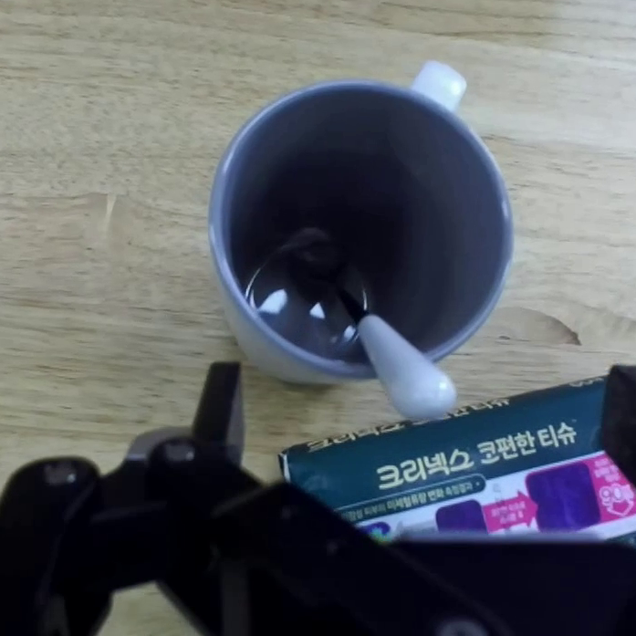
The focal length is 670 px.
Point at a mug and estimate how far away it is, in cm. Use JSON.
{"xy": [356, 162], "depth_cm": 22.9}
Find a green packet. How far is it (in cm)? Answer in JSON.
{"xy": [502, 468], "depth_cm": 27.1}
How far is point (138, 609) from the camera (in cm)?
27.5
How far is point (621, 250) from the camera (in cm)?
32.9
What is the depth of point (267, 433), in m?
0.293
